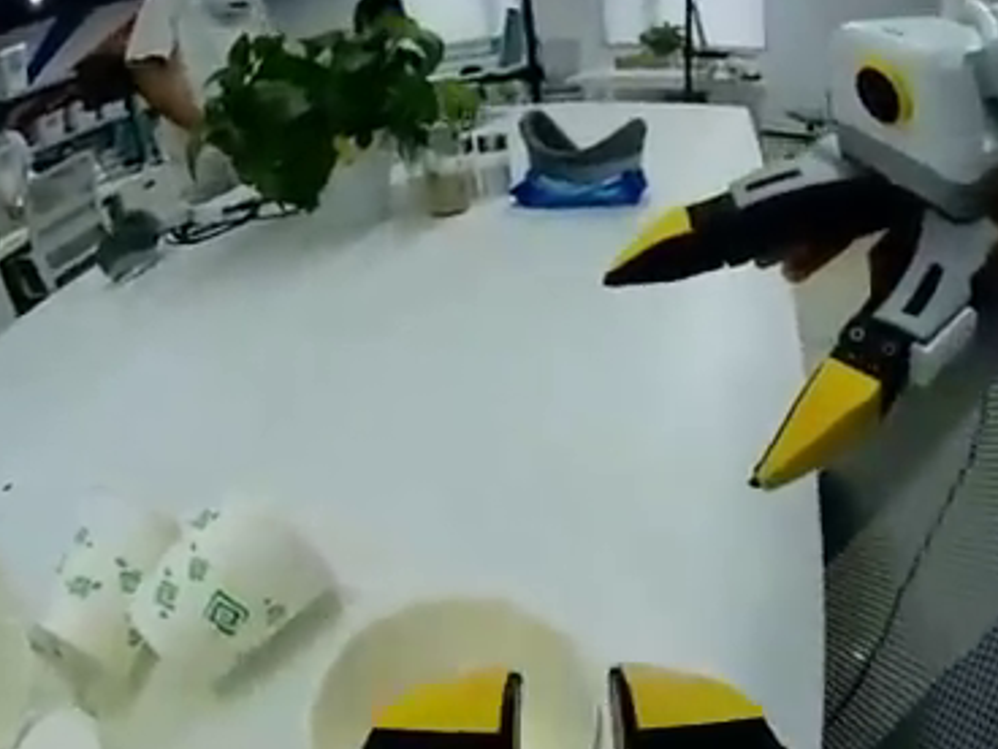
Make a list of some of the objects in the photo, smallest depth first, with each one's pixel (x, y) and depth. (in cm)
1. white paper cup: [240, 573], 20.1 cm
2. white paper cup: [115, 546], 20.4 cm
3. green potted plant: [286, 112], 55.3 cm
4. green potted plant: [448, 177], 72.2 cm
5. black monitor: [511, 52], 196.6 cm
6. green potted plant: [660, 42], 355.5 cm

